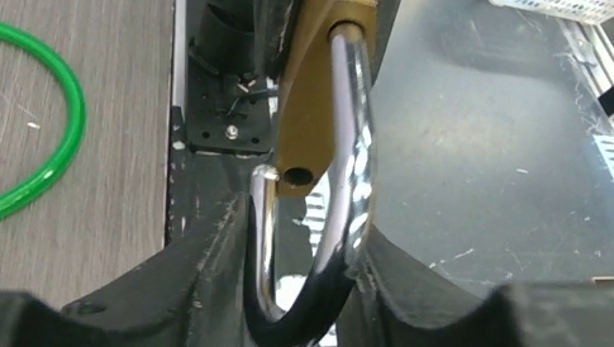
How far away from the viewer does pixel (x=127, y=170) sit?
Roughly 39.4 cm.
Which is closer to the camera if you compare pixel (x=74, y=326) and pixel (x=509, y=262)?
Pixel (x=74, y=326).
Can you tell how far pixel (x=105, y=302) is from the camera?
Roughly 7.7 cm.
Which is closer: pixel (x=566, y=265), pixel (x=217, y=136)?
Pixel (x=217, y=136).
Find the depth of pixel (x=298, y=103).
Roughly 13.3 cm.
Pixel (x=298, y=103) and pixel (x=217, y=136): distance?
Roughly 30.4 cm.
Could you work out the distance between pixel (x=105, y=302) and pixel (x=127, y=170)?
Roughly 33.4 cm.
